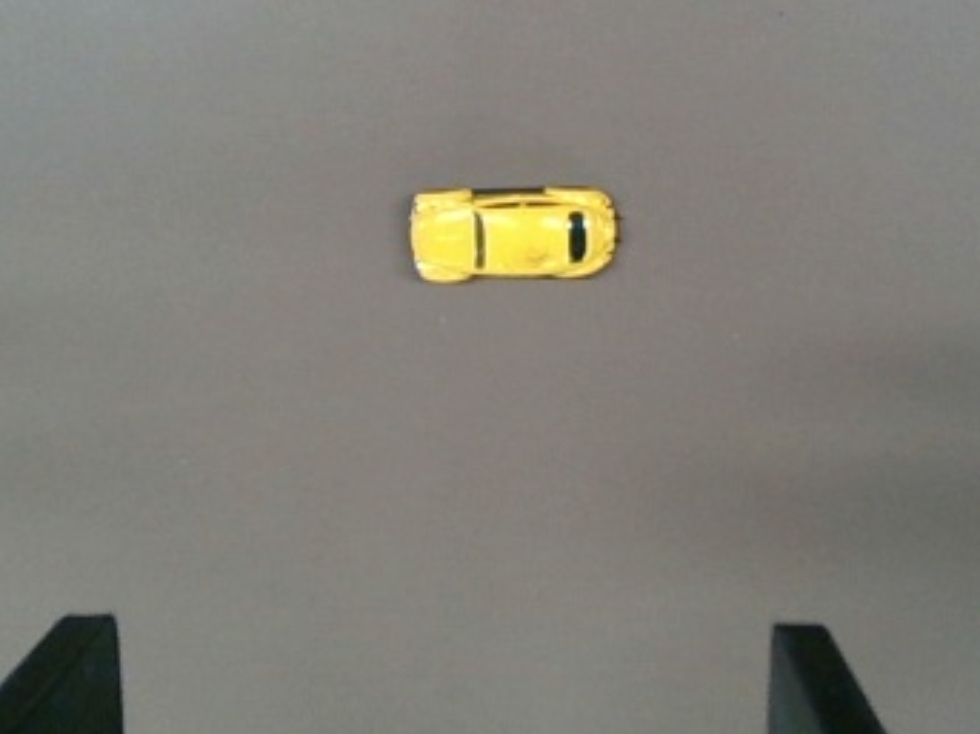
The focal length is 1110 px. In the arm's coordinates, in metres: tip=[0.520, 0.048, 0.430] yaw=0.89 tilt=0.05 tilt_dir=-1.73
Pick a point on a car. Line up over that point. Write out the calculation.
Car: pixel (510, 235)
Spot straight below the gripper: (535, 249)
Error right in the image ≈ -0.013 m
Error up in the image ≈ 0.008 m
Image right, in the arm's axes = (cos(yaw), sin(yaw)) = (cos(0.89), sin(0.89)) = (0.629, 0.777)
Image up, in the arm's axes = (-sin(yaw), cos(yaw)) = (-0.777, 0.629)
Move = error right · image right + error up · image up = -0.013 · (0.629, 0.777) + 0.008 · (-0.777, 0.629) = (-0.014, -0.005) m
New position = tip + move = (0.520, 0.048) + (-0.014, -0.005) = (0.506, 0.043) m
Distance to move = √((-0.014)² + (-0.005)²) = 0.015 m
Already lined up (within 0.02 m)? 0.015 < 0.02, so yes
